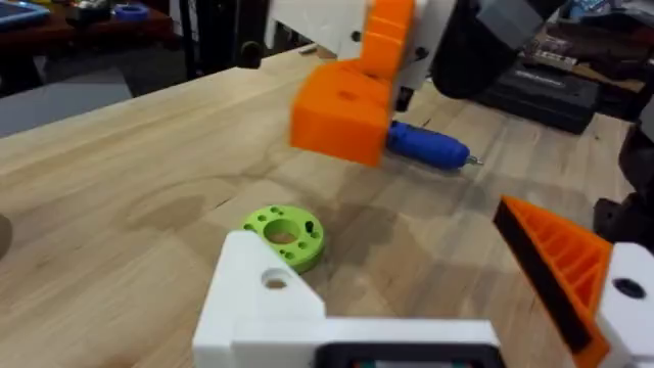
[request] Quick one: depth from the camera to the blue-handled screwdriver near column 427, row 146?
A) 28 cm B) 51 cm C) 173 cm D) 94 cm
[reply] B
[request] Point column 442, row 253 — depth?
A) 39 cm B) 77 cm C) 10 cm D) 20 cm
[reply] A
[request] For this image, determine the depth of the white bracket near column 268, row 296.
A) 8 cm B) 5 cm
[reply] A
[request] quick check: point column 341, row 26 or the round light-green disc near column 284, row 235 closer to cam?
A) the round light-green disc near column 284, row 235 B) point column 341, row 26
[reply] B
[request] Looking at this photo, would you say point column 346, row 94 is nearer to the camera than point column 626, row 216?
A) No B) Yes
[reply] B
